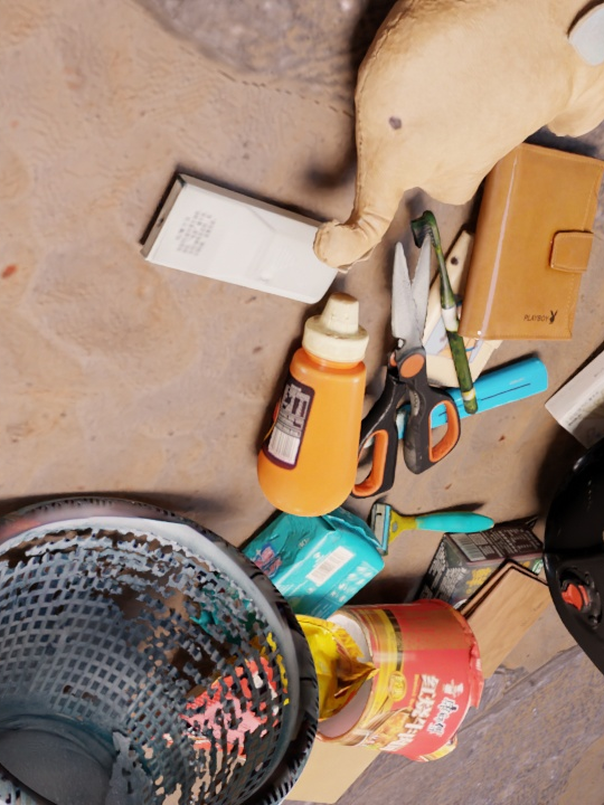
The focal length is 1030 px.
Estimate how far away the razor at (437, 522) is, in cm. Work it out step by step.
Edges: (379, 548), (493, 519)
Physical size across the view ≈ 9.8 cm
Size in pixels = √((493 − 379)² + (548 − 519)²) = 118 px
Distance = focal length × physical size / size in pixels = 1030 × 9.8 / 118 = 85.5 cm
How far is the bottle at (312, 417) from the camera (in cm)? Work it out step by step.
Edges: (338, 291), (301, 516)
Physical size across the view ≈ 14.8 cm
Size in pixels = √((338 − 301)² + (516 − 291)²) = 228 px
Distance = focal length × physical size / size in pixels = 1030 × 14.8 / 228 = 66.9 cm
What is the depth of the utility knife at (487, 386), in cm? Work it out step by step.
Edges: (396, 425), (547, 370)
Physical size across the view ≈ 12.3 cm
Size in pixels = √((547 − 396)² + (425 − 370)²) = 161 px
Distance = focal length × physical size / size in pixels = 1030 × 12.3 / 161 = 78.7 cm
